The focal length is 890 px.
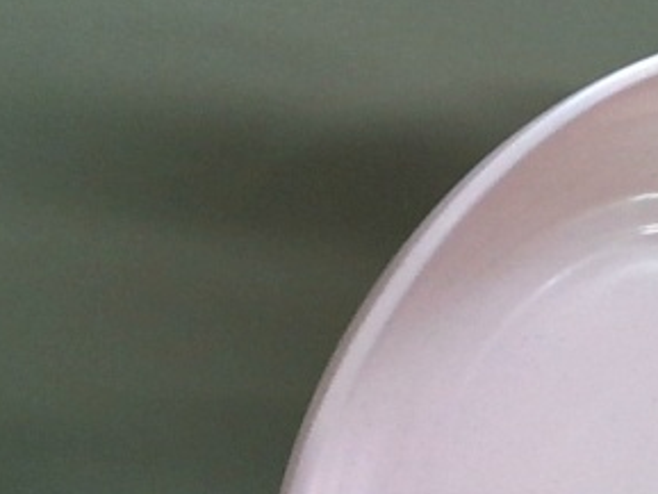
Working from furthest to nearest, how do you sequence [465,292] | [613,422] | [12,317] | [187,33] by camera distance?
[12,317] > [187,33] > [613,422] > [465,292]

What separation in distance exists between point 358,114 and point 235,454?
125mm

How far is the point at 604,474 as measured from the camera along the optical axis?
182 mm

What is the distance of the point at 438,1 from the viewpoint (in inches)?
10.60

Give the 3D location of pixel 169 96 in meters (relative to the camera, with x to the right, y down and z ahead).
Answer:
(-0.048, -0.045, 0.271)

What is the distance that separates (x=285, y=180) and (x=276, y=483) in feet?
0.362

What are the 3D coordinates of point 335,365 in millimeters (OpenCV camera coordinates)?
(1, 20, 147)

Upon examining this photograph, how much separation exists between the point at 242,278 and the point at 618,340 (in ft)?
0.467

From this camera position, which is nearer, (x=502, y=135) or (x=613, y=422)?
(x=613, y=422)

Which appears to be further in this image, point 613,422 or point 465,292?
point 613,422

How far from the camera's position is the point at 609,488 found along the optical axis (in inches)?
7.21

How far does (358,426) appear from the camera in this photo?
15.7cm

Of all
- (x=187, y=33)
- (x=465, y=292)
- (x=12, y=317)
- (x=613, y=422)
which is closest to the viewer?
(x=465, y=292)

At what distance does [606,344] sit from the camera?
17.6 cm

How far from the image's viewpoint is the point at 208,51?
268 mm

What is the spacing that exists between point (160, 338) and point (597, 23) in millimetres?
172

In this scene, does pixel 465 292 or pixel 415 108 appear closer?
pixel 465 292

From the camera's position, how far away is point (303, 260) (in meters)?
0.289

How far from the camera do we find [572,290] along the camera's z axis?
171 mm

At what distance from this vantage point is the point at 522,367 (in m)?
0.171

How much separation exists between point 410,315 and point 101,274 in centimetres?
15.6

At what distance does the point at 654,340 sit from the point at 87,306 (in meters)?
0.181

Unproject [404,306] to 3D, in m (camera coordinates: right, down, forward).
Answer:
(0.013, 0.010, 0.153)
